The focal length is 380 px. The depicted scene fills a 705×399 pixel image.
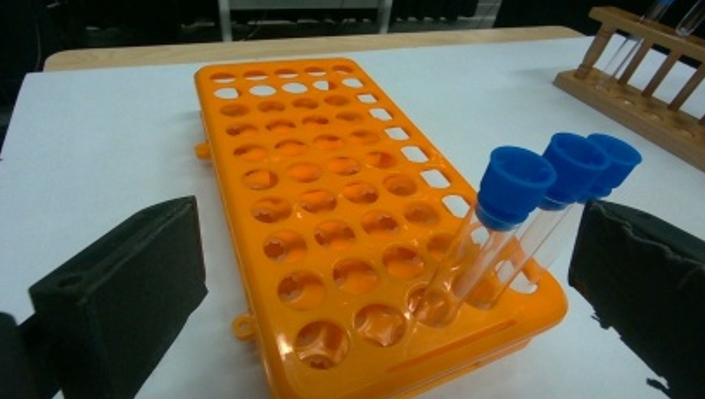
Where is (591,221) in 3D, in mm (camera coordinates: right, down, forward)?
(51, 5, 80)

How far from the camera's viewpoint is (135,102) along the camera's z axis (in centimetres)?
30.8

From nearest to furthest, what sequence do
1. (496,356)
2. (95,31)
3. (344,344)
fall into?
(344,344) → (496,356) → (95,31)

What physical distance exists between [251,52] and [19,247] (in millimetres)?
327

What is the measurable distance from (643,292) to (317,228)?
12.2 cm

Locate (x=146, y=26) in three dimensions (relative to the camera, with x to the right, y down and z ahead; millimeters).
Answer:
(-849, -711, 1525)

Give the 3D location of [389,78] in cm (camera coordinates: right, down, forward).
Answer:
(3.9, -12.8, 39.7)

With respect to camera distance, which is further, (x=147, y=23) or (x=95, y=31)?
(x=95, y=31)

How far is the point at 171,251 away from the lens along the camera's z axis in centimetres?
7.5

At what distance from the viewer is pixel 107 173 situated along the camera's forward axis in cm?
24.5

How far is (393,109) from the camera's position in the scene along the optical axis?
0.254 metres

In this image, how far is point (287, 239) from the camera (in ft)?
0.539

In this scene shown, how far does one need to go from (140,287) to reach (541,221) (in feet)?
0.361

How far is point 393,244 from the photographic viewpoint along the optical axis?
16.6cm

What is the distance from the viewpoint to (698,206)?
0.298 m

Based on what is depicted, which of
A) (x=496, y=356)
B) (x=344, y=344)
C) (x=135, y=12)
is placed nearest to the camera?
(x=344, y=344)

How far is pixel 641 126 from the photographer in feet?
1.211

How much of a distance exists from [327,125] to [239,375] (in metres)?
0.144

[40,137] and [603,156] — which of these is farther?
[40,137]

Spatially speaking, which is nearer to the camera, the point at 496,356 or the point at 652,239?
the point at 652,239

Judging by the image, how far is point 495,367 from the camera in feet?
0.596

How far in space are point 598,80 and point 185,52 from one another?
0.473 meters

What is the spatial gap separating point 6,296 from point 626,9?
144.8cm
